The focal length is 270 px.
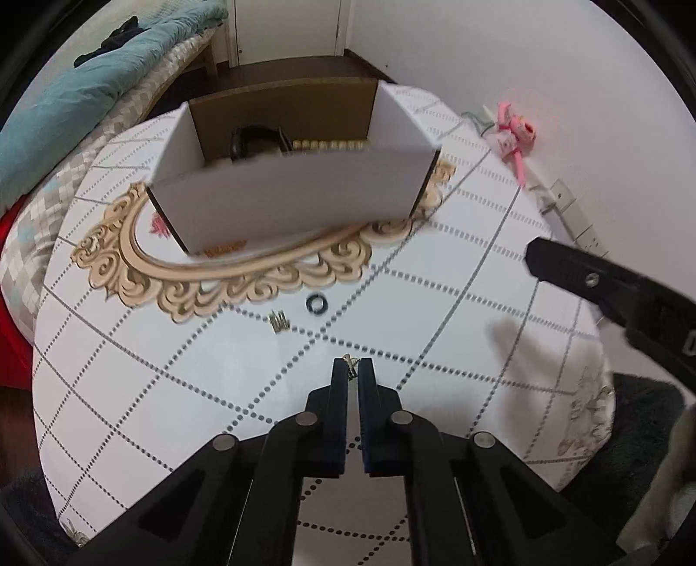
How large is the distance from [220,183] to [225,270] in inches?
2.43

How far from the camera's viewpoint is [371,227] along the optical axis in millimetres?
193

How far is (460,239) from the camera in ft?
0.656

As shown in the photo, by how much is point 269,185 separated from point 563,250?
6.01 inches

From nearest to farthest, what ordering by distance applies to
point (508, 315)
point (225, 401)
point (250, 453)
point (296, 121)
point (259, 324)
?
1. point (250, 453)
2. point (225, 401)
3. point (259, 324)
4. point (508, 315)
5. point (296, 121)

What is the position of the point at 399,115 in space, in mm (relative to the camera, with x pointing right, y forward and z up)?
(38, 169, 138)

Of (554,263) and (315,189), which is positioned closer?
(554,263)

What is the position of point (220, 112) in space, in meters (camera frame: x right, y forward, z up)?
(-0.112, 0.170, 0.158)

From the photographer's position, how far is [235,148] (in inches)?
6.90

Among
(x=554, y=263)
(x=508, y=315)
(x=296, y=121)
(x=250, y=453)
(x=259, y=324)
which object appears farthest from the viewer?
(x=296, y=121)

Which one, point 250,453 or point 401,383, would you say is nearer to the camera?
point 250,453

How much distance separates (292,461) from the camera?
6.0cm

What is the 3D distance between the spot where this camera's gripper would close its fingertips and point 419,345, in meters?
0.052

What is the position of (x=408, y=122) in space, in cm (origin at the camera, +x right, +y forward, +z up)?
(4.2, 16.0, 12.4)

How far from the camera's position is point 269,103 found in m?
0.179

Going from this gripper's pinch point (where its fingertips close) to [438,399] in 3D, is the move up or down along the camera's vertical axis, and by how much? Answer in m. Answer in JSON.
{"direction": "down", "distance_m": 0.027}

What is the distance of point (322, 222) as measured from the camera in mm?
181

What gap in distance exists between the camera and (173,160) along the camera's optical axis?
0.133m

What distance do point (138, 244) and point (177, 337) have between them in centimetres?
9.7

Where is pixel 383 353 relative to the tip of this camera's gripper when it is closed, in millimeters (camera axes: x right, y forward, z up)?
(20, 25, 0)

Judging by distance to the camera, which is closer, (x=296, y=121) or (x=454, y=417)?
(x=454, y=417)

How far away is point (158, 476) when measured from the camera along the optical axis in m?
0.103

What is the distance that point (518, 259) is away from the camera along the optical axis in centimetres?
20.1

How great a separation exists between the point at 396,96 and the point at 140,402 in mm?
290

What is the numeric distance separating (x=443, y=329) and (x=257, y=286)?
4.83 inches

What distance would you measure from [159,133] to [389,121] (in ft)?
0.981

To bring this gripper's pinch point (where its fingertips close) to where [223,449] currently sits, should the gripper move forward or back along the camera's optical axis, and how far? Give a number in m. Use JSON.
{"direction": "back", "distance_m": 0.068}
